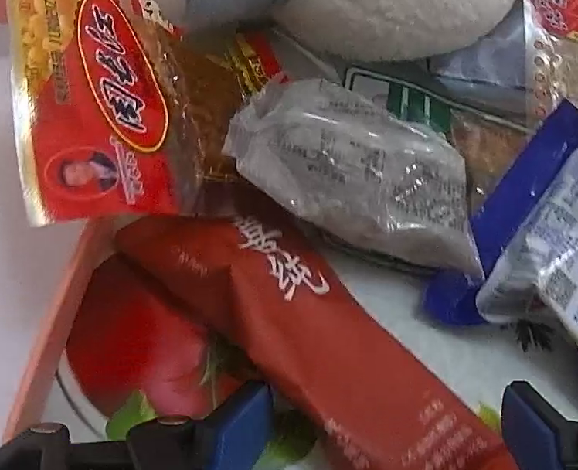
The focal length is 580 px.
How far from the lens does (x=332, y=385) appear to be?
16.0cm

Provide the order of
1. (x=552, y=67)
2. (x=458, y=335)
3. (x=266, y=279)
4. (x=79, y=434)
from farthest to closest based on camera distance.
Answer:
(x=552, y=67) → (x=458, y=335) → (x=266, y=279) → (x=79, y=434)

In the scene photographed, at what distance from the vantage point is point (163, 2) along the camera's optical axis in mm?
202

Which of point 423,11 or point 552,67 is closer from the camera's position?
point 423,11

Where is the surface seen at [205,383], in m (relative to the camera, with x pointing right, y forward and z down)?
(-0.026, 0.170, 0.044)

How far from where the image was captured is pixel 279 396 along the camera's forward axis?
0.17 m

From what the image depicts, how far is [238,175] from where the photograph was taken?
0.20 metres

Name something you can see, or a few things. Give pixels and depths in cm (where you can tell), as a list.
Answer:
- orange box lid [42, 330]
- dark red bar packet [328, 361]: 16.5 cm

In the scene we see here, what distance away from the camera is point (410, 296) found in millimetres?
210

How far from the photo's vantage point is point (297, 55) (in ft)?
0.83

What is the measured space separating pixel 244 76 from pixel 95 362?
0.409 ft

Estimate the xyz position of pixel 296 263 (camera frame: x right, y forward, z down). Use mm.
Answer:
(2, 190, 9)

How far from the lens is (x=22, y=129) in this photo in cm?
12.7

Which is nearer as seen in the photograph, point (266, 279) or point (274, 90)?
point (266, 279)

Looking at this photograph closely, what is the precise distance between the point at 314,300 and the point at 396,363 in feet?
0.11

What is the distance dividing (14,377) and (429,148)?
0.16 meters

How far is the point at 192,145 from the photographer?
0.570 ft

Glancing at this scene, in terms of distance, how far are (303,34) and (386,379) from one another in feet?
0.51
